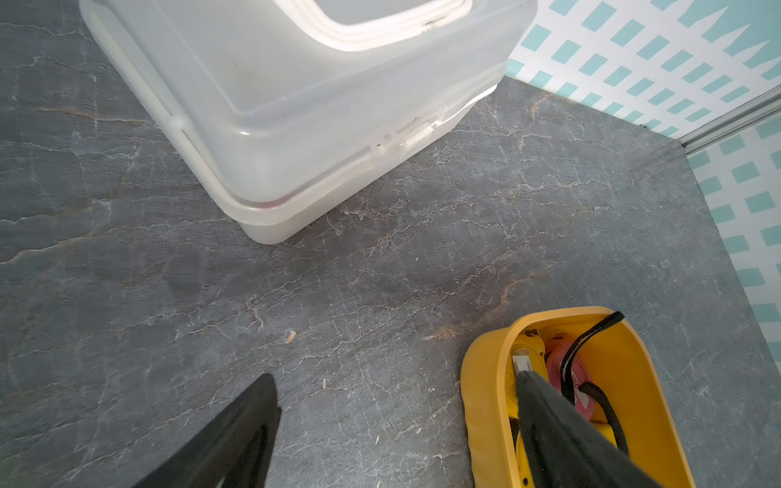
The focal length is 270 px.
The fingertips would come level with the black strap @ x=590, y=388 after a forward move of 9.8 centimeters.
To line up with the black strap @ x=590, y=388, the gripper must shift right.
